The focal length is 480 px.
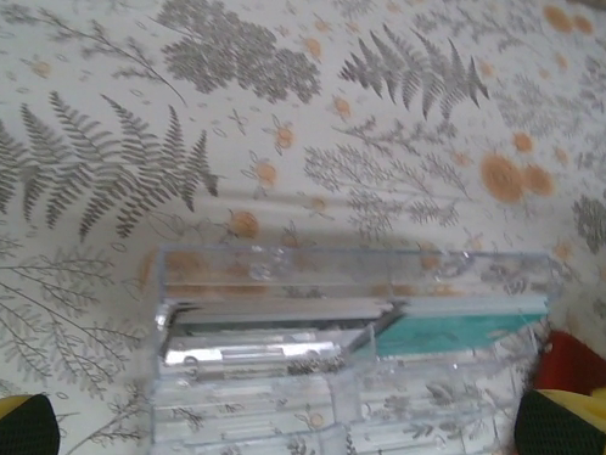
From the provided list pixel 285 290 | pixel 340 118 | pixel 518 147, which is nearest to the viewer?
pixel 285 290

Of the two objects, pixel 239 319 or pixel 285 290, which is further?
pixel 285 290

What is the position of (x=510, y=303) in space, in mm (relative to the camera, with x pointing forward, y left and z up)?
(228, -98, -36)

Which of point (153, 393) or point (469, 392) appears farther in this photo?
point (469, 392)

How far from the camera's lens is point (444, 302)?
0.215 meters

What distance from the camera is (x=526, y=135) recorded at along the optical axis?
0.451m

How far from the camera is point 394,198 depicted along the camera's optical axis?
36.0 centimetres

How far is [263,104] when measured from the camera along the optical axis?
348 millimetres

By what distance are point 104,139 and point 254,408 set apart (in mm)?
186

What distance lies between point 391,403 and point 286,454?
7.5cm

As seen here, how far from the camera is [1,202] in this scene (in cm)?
25.1

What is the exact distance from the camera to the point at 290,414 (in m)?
0.267

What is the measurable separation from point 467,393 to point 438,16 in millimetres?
352

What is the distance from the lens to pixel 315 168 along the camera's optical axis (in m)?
0.343

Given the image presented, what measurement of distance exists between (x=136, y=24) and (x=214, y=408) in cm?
26.4

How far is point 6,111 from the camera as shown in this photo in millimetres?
272

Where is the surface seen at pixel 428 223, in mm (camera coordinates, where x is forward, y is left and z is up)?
(363, -94, 3)
